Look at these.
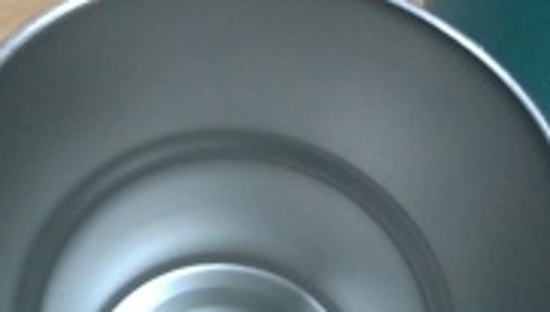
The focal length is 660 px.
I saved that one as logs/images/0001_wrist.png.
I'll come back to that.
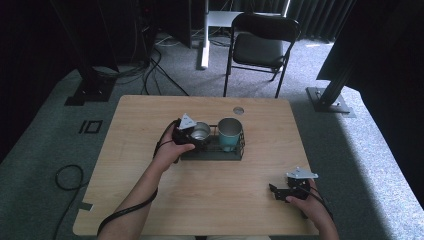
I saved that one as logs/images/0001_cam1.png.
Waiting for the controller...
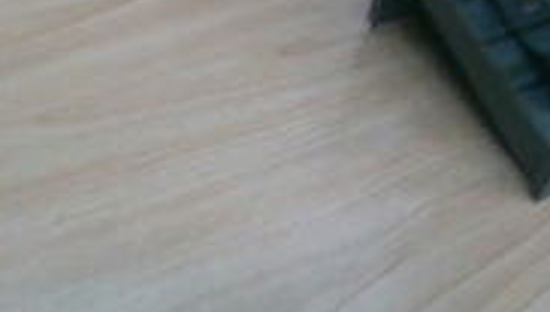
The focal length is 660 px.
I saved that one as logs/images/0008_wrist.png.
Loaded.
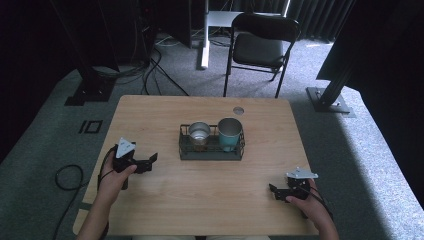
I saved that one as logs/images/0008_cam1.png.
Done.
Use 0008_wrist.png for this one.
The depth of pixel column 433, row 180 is 217 mm.
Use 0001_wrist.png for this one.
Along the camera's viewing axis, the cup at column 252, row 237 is 116 mm out.
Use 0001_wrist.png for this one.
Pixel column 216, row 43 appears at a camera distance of 110 mm.
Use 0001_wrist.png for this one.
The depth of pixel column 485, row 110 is 100 mm.
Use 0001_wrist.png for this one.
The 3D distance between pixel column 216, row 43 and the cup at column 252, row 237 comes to 34 mm.
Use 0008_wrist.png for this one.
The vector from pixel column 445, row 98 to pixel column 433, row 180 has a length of 39 mm.
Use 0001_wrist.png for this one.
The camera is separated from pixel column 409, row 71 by 106 mm.
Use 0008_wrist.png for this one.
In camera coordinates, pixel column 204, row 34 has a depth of 250 mm.
